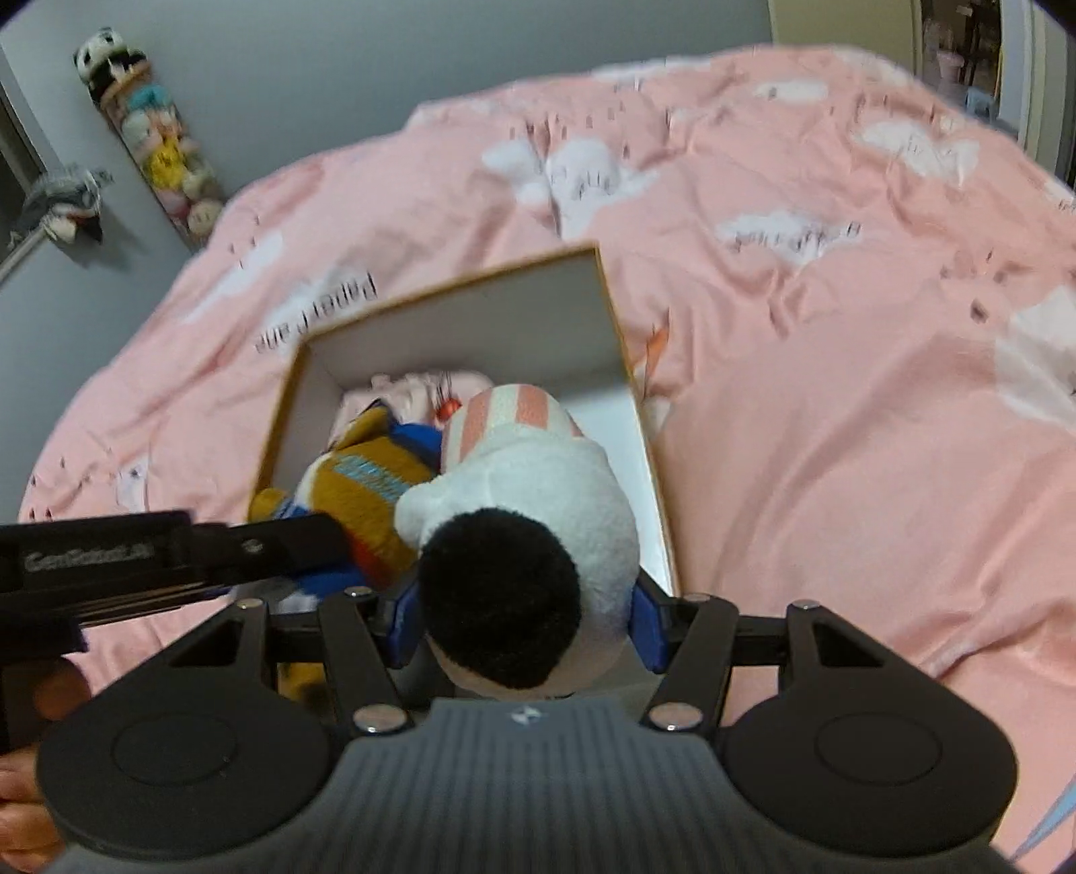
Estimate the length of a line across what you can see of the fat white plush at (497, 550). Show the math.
True size ~ 5.0 cm
Edge pixels: (418, 572), (632, 513)
Size in pixels = sqrt((632 - 418)**2 + (572 - 513)**2) = 222 px
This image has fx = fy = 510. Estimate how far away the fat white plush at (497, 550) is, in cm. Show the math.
Distance from the camera = focal length * true size / size in pixels = 510 * 5.0 / 222 = 11.5 cm
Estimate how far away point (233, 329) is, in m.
0.535
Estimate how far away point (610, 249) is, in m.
0.427
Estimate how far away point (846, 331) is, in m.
0.237
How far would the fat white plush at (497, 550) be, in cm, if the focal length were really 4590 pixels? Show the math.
Distance from the camera = focal length * true size / size in pixels = 4590 * 5.0 / 222 = 103.4 cm
